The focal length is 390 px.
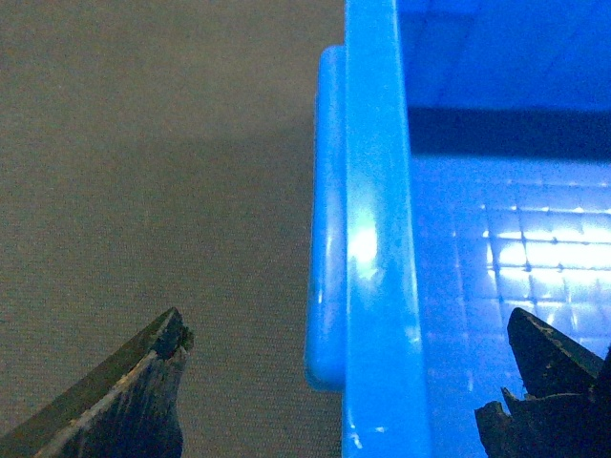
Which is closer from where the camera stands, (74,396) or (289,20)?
(74,396)

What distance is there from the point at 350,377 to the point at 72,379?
0.22m

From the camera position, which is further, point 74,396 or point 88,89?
point 88,89

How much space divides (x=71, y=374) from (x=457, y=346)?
0.742 ft

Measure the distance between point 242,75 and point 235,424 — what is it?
26.6cm

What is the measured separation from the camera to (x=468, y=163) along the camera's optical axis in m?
0.28

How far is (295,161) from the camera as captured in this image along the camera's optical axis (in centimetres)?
28.6

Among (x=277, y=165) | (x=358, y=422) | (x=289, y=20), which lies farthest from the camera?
(x=289, y=20)

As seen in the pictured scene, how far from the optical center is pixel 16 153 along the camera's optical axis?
0.29 m

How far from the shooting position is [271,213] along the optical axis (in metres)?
0.27

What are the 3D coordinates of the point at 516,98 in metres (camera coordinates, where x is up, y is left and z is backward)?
(0.103, -0.148, -0.285)

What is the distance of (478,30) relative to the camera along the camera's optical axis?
0.23 meters

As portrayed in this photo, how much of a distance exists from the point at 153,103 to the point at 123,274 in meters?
0.15

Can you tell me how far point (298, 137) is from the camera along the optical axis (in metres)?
0.30

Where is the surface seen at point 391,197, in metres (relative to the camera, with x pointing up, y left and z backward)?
(0.009, -0.016, -0.083)

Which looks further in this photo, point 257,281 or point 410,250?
point 257,281

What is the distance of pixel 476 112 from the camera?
0.30 meters

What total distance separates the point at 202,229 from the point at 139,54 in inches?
7.42

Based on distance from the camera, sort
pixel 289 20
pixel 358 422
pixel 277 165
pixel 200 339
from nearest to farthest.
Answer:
pixel 358 422, pixel 200 339, pixel 277 165, pixel 289 20

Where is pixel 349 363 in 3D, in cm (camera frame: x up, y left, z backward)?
(-2.4, -0.7, -7.4)

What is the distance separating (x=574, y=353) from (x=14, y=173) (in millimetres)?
347

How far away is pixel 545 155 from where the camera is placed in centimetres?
28.7

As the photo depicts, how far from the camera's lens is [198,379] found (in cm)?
22.2
